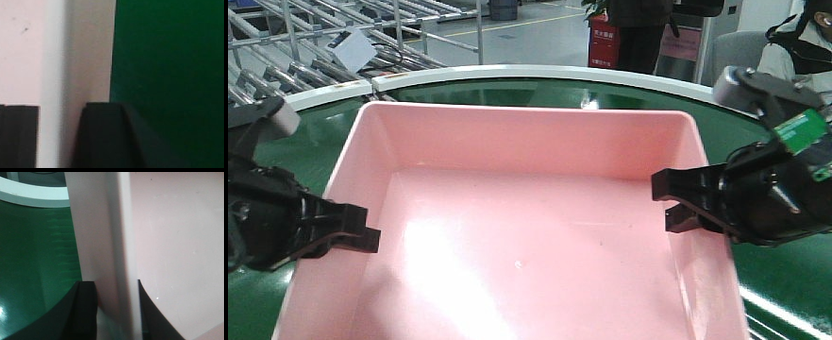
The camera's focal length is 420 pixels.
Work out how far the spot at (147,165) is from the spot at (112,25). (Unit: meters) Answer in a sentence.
That's roughly 0.118 m.
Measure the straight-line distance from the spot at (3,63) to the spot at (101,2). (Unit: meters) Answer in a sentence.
My estimate is 0.084 m.
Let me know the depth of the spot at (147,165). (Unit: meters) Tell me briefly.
About 0.083 m from the camera.
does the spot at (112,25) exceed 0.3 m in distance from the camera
no
